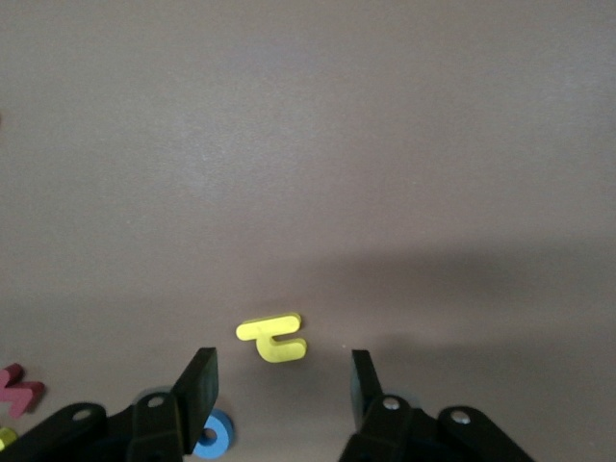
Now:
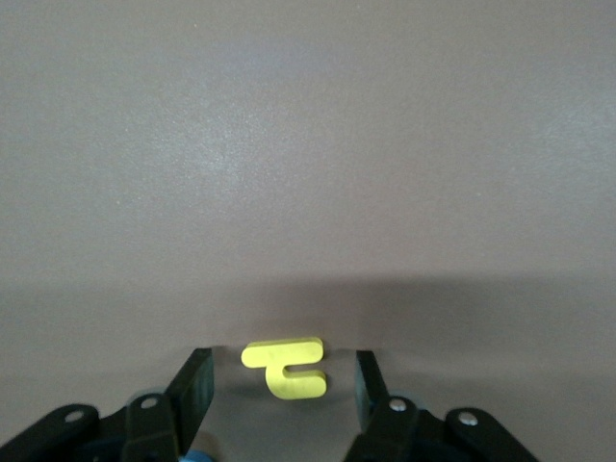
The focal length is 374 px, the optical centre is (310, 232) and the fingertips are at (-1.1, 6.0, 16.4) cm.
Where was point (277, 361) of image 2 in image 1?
[265, 333]
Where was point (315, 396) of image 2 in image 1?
[297, 358]
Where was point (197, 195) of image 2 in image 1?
[196, 195]
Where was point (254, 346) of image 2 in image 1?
[246, 324]
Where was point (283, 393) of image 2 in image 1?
[272, 357]
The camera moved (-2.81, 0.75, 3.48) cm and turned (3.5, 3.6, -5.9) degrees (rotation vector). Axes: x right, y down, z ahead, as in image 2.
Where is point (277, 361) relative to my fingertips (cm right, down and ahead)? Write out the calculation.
Same point in image 1: (265, 333)
Lens distortion: small
Corrected for the turn = (265, 333) rotated by (-3.5, -3.6, 5.9) degrees = (228, 353)
Parallax in x = 228 − 277 = -49 px
Pixels from centre = 228 − 310 = -82 px
Depth = (focal length × move right − pixels from centre × move ahead) ÷ parallax = (374 × (-2.81) − (-82) × 3.48) ÷ (-49) = (-1050.94 − (-285.36)) ÷ (-49) = -765.58 ÷ (-49) = 15.6 cm
Right of the camera = (x − centre x) × depth ÷ focal length = (277 − 310) × 15.6 ÷ 374 = -1.4 cm
Down from the camera = (y − centre y) × depth ÷ focal length = (361 − 232) × 15.6 ÷ 374 = 5.4 cm
From the fingertips = (right, down, depth) − fingertips = (-1.4, 5.4, 15.6) − (-1.1, 6.0, 16.4) = (-0.3, -0.6, -0.8) cm
Would the fingertips close on that exact spot? yes
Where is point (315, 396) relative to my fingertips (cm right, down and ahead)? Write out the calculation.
Same point in image 1: (297, 358)
Lens distortion: small
Corrected for the turn = (297, 358) rotated by (-3.5, -3.6, 5.9) degrees = (258, 381)
Parallax in x = 258 − 315 = -57 px
Pixels from centre = 258 − 310 = -52 px
Depth = (focal length × move right − pixels from centre × move ahead) ÷ parallax = (374 × (-2.81) − (-52) × 3.48) ÷ (-57) = (-1050.94 − (-180.96)) ÷ (-57) = -869.98 ÷ (-57) = 15.3 cm
Right of the camera = (x − centre x) × depth ÷ focal length = (315 − 310) × 15.3 ÷ 374 = 0.2 cm
Down from the camera = (y − centre y) × depth ÷ focal length = (396 − 232) × 15.3 ÷ 374 = 6.7 cm
From the fingertips = (right, down, depth) − fingertips = (0.2, 6.7, 15.3) − (-1.1, 6.0, 16.4) = (1.3, 0.7, -1.1) cm
Would the fingertips close on that exact spot? yes
